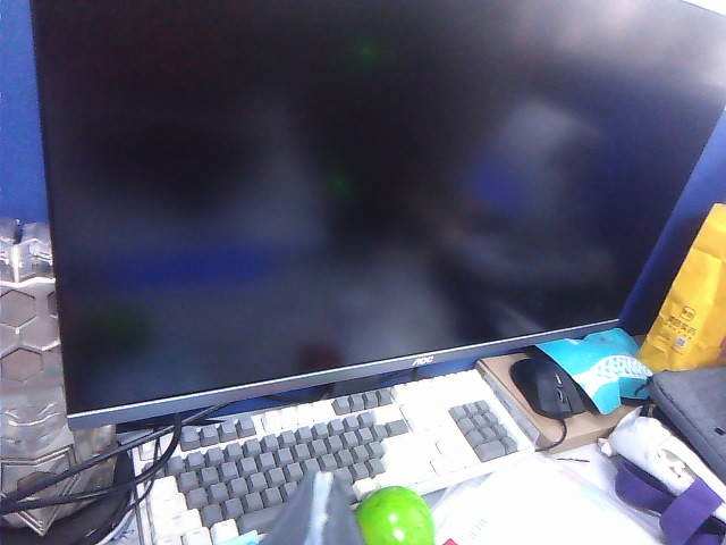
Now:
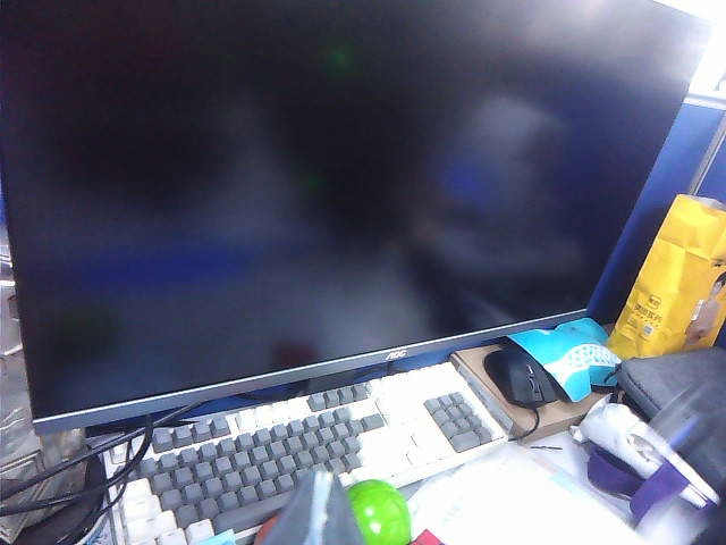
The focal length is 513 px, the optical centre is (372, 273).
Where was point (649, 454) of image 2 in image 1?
[680, 470]
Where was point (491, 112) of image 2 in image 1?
[522, 118]
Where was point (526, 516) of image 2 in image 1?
[552, 529]
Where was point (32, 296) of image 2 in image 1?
[70, 293]
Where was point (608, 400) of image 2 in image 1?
[638, 413]
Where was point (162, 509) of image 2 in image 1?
[188, 507]
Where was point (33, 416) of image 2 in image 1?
[67, 411]
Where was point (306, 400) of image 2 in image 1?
[331, 403]
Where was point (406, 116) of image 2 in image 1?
[436, 121]
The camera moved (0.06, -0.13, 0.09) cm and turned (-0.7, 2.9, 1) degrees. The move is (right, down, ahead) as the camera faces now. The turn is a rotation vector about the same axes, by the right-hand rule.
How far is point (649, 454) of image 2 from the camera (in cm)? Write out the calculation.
Same point in image 1: (680, 470)
Lens distortion: small
Corrected for the turn = (680, 470) rotated by (0.7, -2.9, -1) degrees = (648, 452)
Parallax in y = 452 − 454 = -2 px, too small to triangulate
Estimated depth ≈ 62.6 cm
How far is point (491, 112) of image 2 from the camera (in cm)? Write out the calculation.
Same point in image 1: (522, 118)
Lens distortion: small
Corrected for the turn = (522, 118) rotated by (0.7, -2.9, -1) degrees = (492, 111)
Parallax in x = 492 − 491 = 1 px, too small to triangulate
Estimated depth ≈ 41.5 cm
